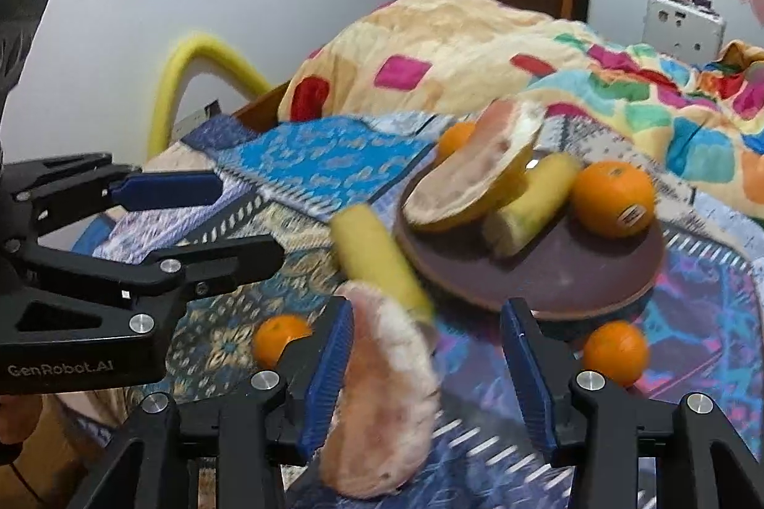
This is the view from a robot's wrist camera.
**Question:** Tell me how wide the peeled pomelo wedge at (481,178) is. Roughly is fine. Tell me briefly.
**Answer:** My estimate is 0.05 m.

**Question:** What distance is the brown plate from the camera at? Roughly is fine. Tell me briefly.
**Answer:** 0.24 m or so.

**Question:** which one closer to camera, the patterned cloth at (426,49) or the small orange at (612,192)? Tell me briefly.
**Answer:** It looks like the small orange is nearer.

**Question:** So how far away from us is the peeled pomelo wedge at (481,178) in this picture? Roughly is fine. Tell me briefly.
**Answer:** 0.23 m, roughly.

